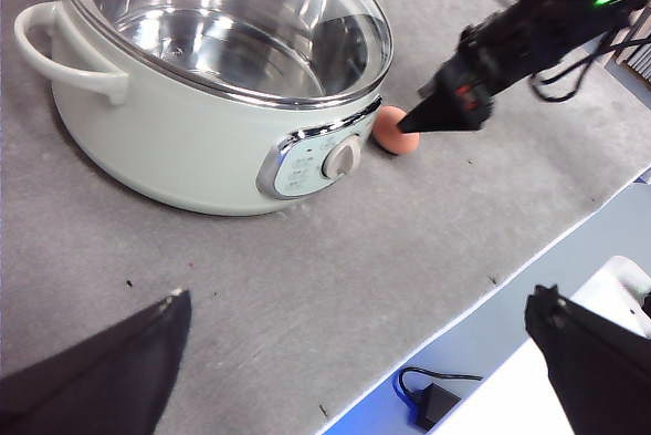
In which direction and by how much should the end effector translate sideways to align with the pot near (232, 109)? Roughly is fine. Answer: left: 8 cm
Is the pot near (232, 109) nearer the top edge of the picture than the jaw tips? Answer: yes
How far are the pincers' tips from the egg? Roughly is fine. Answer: 40 cm
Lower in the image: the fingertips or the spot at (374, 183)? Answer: the fingertips
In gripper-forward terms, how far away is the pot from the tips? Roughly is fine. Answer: 19 cm
